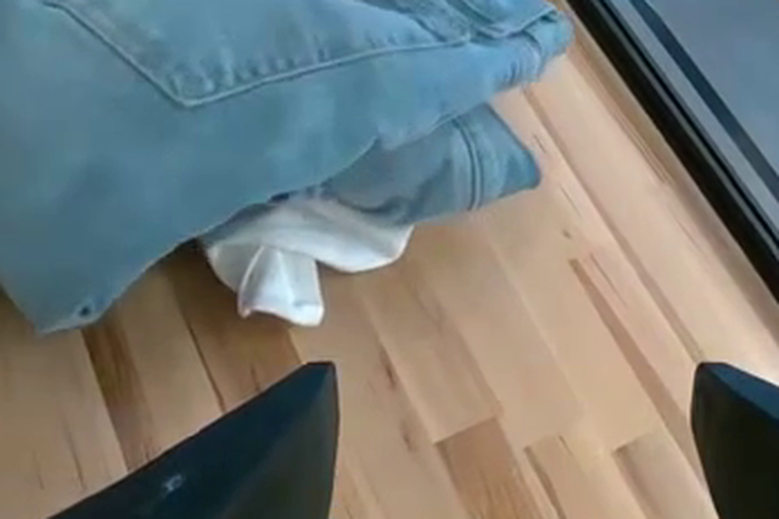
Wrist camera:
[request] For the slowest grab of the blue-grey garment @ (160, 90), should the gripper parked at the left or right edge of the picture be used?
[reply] right
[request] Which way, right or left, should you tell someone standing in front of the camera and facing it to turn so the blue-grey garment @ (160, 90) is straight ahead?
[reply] right
